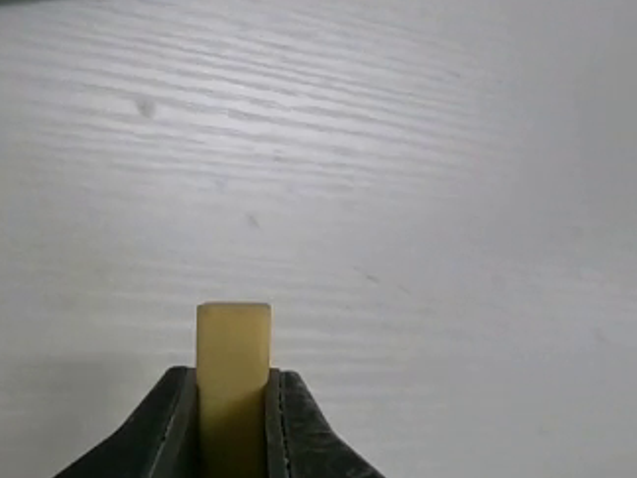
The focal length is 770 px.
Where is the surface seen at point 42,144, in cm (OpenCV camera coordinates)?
(-6.9, -2.3, 19.0)

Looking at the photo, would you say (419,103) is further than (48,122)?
Yes

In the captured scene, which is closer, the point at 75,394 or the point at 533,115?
the point at 75,394

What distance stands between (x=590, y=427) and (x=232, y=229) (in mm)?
138

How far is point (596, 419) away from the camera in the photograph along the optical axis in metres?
0.26

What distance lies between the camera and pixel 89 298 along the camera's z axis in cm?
19.2

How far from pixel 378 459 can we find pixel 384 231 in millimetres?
67

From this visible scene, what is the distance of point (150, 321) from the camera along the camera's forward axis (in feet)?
0.65

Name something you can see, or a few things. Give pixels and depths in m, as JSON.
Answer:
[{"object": "table", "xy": [553, 211], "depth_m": 0.253}]

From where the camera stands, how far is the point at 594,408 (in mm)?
256

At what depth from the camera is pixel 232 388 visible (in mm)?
130

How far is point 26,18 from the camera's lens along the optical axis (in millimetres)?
190

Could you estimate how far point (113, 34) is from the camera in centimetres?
19.9

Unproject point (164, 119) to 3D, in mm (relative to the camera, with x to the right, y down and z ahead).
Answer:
(-41, -31, 203)

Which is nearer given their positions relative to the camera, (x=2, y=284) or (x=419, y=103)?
(x=2, y=284)

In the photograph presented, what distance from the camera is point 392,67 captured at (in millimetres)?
232

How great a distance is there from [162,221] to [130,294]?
0.02 meters

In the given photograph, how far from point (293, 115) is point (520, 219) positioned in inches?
3.20
